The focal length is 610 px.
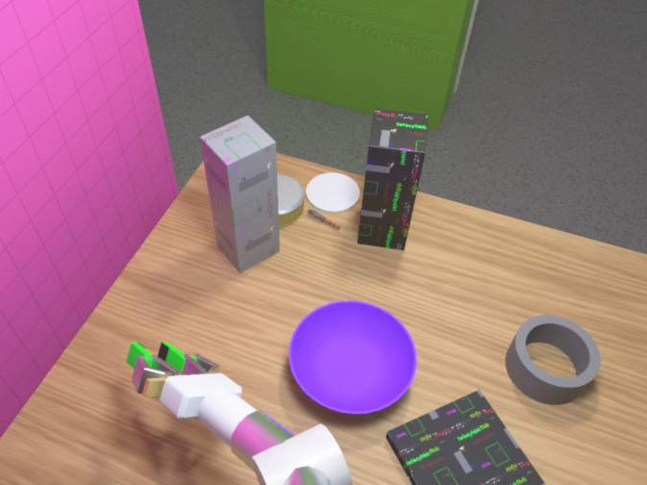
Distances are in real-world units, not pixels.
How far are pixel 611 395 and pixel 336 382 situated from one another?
0.343 metres

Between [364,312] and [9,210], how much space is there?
490 millimetres

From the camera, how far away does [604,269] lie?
0.912m

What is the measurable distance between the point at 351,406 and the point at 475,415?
5.76 inches

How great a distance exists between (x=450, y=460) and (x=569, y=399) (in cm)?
17.7

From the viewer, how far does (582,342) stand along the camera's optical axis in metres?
0.782

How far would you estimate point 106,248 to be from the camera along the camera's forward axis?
3.457ft

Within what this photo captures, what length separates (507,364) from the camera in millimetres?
797

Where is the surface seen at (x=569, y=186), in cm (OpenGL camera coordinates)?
(74.8, 17.2, -191.2)

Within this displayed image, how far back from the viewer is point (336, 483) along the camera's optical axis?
1.675 ft

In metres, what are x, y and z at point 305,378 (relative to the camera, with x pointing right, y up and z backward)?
(-0.022, -0.169, -0.759)

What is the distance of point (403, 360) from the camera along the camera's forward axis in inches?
30.55

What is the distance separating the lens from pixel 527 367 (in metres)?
0.752

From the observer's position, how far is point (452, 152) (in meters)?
1.994

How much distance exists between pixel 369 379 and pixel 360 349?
0.143ft

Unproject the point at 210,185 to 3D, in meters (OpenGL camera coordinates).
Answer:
(-0.150, 0.076, -0.805)

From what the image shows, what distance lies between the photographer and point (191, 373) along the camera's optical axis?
26.16 inches

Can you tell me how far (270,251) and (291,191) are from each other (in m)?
0.107
